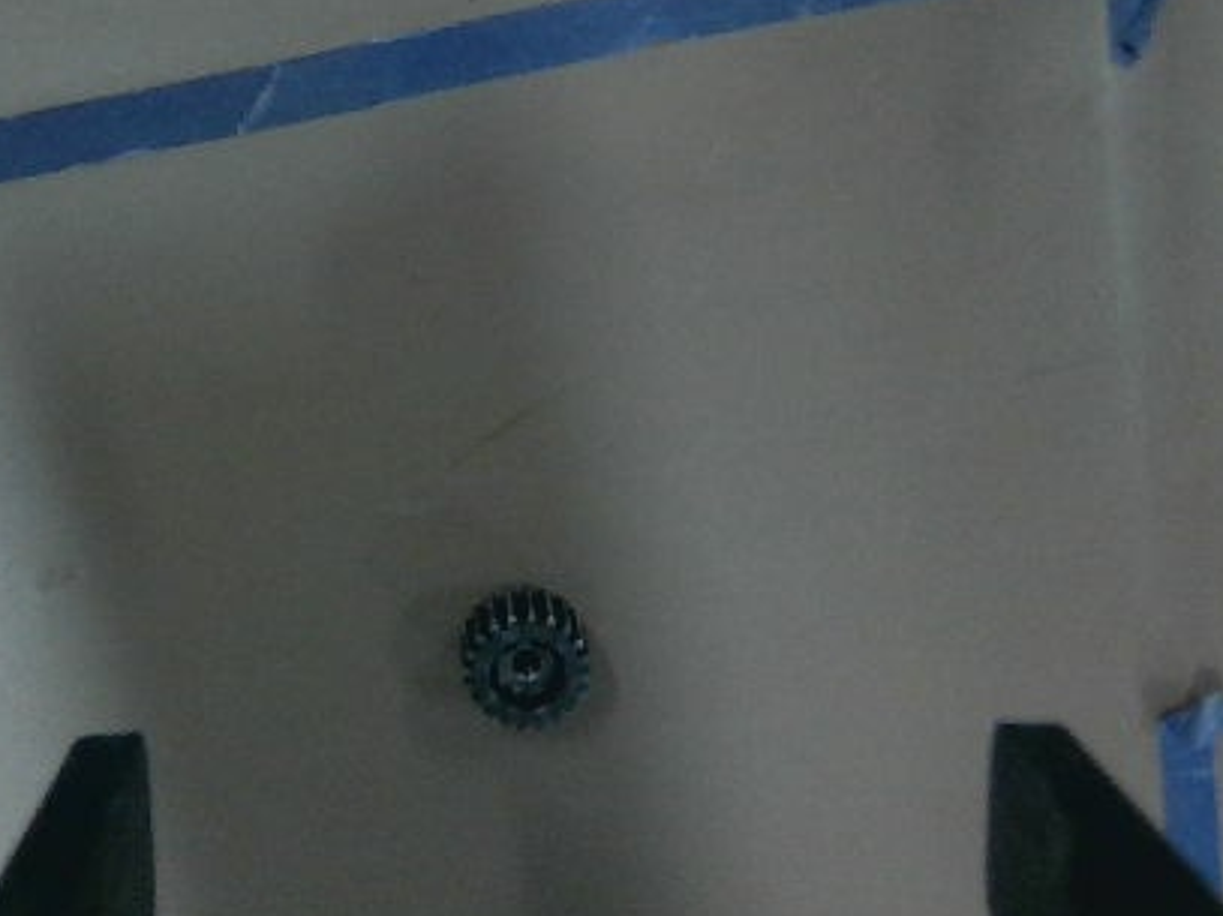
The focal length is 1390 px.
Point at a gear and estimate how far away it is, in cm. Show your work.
Pixel: (527, 656)
Endpoints: (525, 587), (525, 728)
Size in the image = 728 - 587 = 141 px
Physical size ≈ 2.5 cm
Distance from the camera = focal length · physical size / size in the image = 1390 · 2.5 / 141 = 24.6 cm
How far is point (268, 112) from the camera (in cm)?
22.1
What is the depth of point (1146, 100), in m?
0.225
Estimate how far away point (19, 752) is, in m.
0.246
